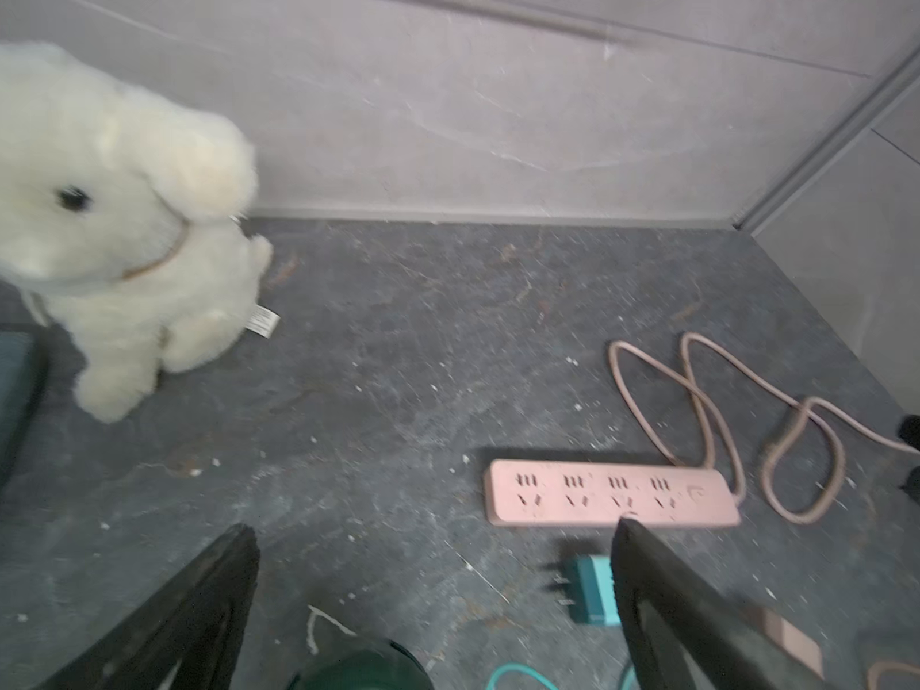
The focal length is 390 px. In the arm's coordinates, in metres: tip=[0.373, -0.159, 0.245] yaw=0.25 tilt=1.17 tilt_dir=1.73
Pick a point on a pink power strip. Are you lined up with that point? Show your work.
Pink power strip: pixel (540, 494)
Spot straight below the gripper: (368, 627)
Error right in the picture ~ 0.128 m
Error up in the picture ~ 0.081 m
Picture right, in the arm's axes = (cos(yaw), sin(yaw)) = (cos(0.25), sin(0.25)) = (0.969, 0.247)
Picture up, in the arm's axes = (-sin(yaw), cos(yaw)) = (-0.247, 0.969)
Move = error right * picture right + error up * picture up = 0.128 * (0.969, 0.247) + 0.081 * (-0.247, 0.969) = (0.104, 0.110) m
Goal = tip + move = (0.373, -0.159) + (0.104, 0.110) = (0.477, -0.049) m
Length of the move = sqrt(0.104**2 + 0.110**2) = 0.151 m
Lined up (within 0.02 m)? 0.151 >= 0.02, so no
